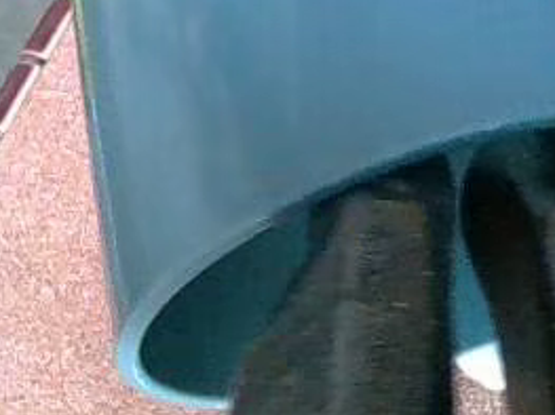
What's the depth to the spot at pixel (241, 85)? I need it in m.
0.091 m.

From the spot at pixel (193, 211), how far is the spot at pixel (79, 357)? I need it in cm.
10.7 cm.

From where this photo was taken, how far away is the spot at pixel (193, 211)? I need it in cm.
9.0 cm.

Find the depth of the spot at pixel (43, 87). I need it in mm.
215 mm.

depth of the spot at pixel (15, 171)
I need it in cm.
20.9 cm.

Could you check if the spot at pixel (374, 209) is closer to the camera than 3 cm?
No.

